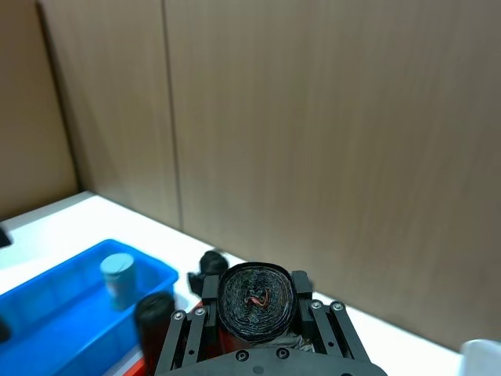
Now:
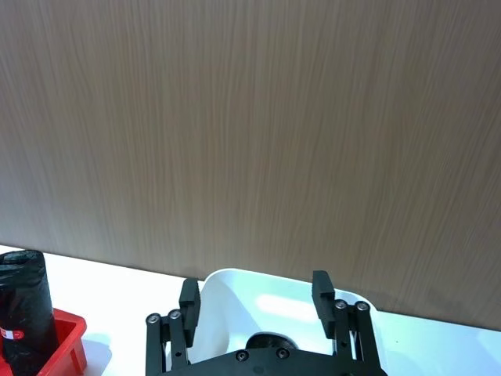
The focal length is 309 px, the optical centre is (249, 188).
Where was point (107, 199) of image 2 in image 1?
[329, 230]
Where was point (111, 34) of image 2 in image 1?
[389, 81]
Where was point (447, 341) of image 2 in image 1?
out of view
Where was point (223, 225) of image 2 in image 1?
[458, 282]
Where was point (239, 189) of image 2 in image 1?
[497, 249]
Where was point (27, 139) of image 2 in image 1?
[269, 166]
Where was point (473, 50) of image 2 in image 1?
out of view
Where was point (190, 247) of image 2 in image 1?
[406, 296]
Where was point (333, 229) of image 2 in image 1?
out of view
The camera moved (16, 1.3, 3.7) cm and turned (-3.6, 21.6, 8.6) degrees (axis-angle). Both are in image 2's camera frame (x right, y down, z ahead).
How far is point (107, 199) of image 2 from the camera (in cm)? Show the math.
Match in image 1: (329, 230)
Lens distortion: small
Corrected for the turn = (329, 230) rotated by (3.6, -21.6, -8.6) degrees = (215, 206)
Shift in x = 215 - 107 = 108 px
Pixels from centre = 215 - 249 = -34 px
Depth = (focal length * move right - pixels from centre * move ahead) / shift = (309 * 16 - (-34) * 3.7) / 108 = (4944 - (-125.8)) / 108 = 5069.8 / 108 = 46.9 cm
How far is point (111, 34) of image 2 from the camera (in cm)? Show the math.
Match in image 1: (389, 81)
Lens distortion: small
Corrected for the turn = (389, 81) rotated by (3.6, -21.6, -8.6) degrees = (249, 58)
Shift in x = 249 - 111 = 138 px
Pixels from centre = 249 - 249 = 0 px
Depth = (focal length * move right - pixels from centre * move ahead) / shift = (309 * 16 - 0 * 3.7) / 138 = (4944 - 0) / 138 = 4944 / 138 = 35.8 cm
